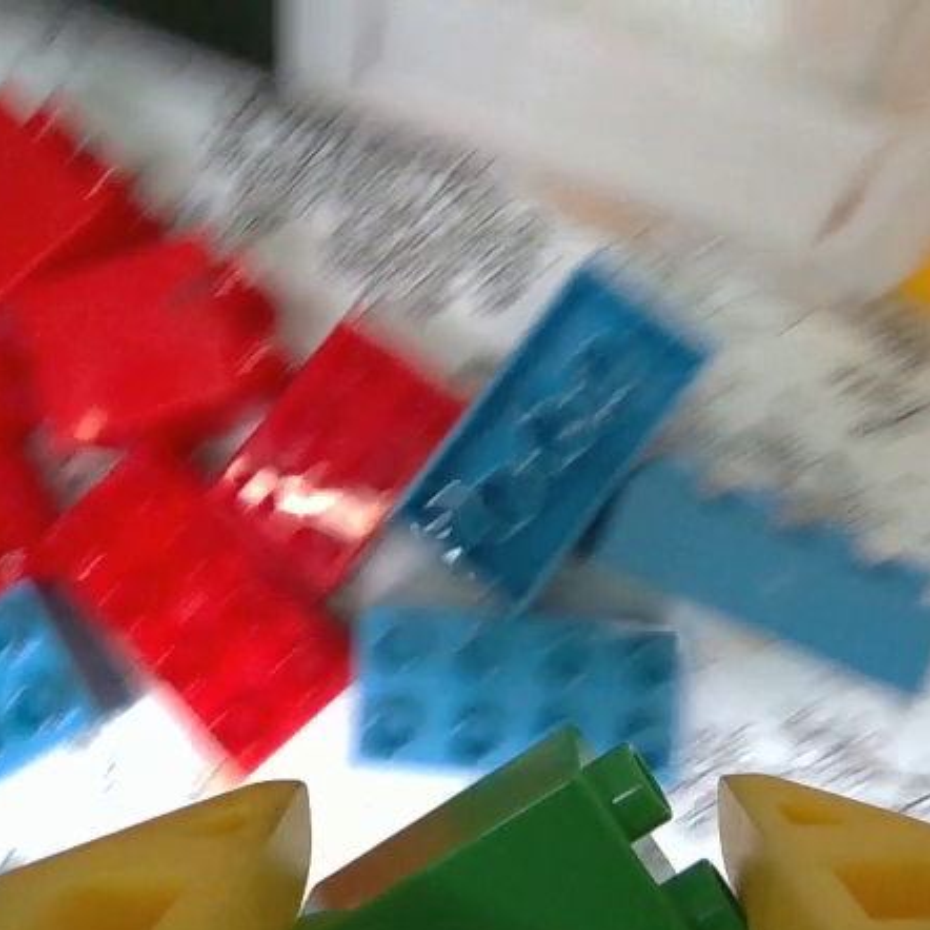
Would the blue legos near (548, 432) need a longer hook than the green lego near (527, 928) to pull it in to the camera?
yes
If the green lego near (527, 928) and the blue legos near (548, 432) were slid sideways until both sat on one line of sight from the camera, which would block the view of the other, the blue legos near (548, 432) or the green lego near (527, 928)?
the green lego
